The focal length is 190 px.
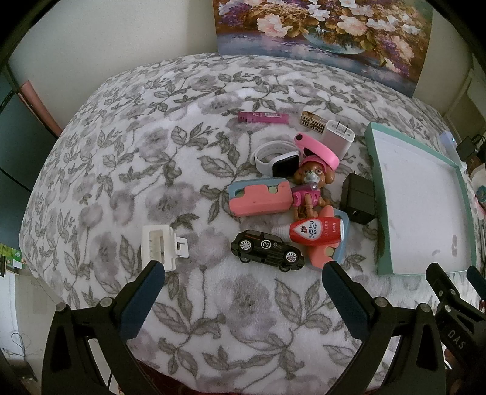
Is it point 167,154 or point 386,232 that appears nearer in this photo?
point 386,232

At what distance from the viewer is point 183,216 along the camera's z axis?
0.22 m

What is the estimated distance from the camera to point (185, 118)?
0.28 meters

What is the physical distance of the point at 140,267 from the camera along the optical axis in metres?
0.20

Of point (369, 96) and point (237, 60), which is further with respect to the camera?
point (237, 60)

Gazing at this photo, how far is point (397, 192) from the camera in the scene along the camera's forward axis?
0.21 metres

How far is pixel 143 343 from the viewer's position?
0.16 meters

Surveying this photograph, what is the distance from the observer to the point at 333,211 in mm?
190

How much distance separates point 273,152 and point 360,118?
0.656 ft

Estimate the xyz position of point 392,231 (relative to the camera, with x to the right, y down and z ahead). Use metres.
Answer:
(0.203, 0.031, 0.190)

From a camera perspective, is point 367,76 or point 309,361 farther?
point 367,76

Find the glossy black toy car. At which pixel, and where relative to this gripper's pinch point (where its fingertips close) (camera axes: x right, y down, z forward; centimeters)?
(268, 250), offset (2.4, 0.4, 4.0)

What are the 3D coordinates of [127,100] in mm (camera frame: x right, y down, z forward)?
(-295, -278, 350)

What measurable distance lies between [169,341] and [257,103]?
0.38 m

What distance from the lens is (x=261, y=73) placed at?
332mm

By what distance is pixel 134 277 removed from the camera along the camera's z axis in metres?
0.20

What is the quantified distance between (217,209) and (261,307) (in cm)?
12.4

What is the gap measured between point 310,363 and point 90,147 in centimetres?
53.8
